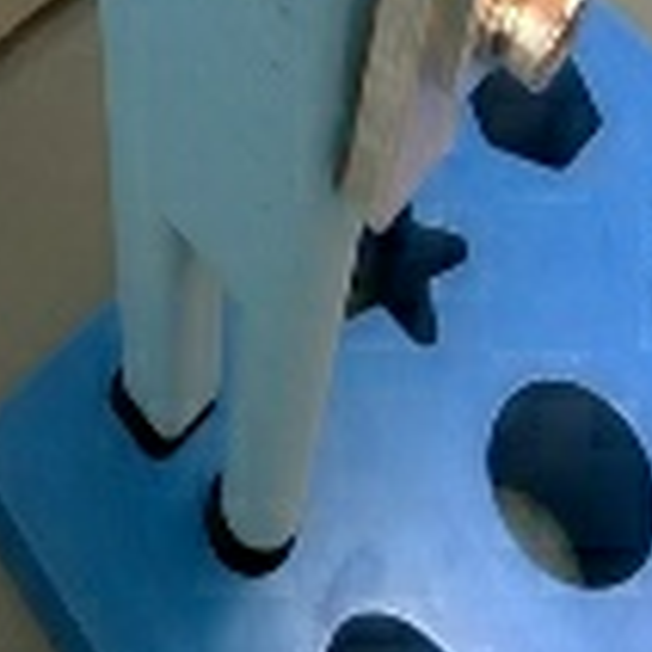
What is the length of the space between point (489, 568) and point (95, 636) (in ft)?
0.311

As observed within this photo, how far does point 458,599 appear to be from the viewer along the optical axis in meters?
0.241

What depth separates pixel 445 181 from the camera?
293 millimetres

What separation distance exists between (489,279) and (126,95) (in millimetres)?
137

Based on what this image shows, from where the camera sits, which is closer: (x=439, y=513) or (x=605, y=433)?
(x=439, y=513)

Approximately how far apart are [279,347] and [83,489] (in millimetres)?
81

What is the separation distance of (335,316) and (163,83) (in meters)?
0.044

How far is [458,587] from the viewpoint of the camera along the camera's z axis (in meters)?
0.242

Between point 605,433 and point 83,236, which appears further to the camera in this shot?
point 83,236

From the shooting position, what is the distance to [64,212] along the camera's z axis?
12.82 inches

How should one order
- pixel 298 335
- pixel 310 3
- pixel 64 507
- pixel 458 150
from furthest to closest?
pixel 458 150, pixel 64 507, pixel 298 335, pixel 310 3

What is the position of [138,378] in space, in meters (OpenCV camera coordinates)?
(-0.046, 0.010, 0.232)

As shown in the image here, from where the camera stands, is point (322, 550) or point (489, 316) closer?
point (322, 550)

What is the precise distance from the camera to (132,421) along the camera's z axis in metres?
0.252

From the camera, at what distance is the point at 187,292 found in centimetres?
20.7

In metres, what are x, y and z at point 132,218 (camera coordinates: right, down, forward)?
(-0.040, -0.017, 0.196)

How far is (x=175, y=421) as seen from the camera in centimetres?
23.5

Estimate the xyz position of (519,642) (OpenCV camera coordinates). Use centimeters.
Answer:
(4.4, 5.5, 23.9)

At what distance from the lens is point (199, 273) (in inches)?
8.13

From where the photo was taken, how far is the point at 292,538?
239mm

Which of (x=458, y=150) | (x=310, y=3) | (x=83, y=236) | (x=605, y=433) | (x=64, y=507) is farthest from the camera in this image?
(x=83, y=236)

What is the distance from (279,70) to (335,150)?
1.2 centimetres
